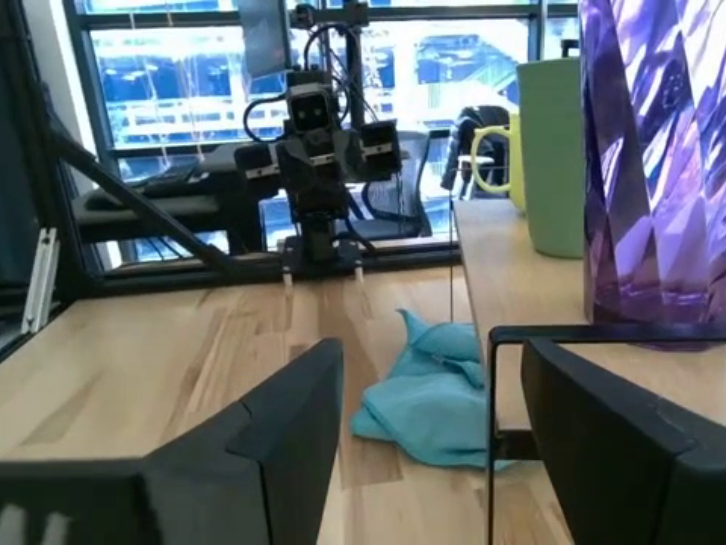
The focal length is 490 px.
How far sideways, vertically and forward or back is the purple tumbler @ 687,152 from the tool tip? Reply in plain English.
In gripper coordinates, the offset from the fingertips to the purple tumbler @ 687,152 is 9.5 centimetres right, 3.5 centimetres up and 8.2 centimetres forward.

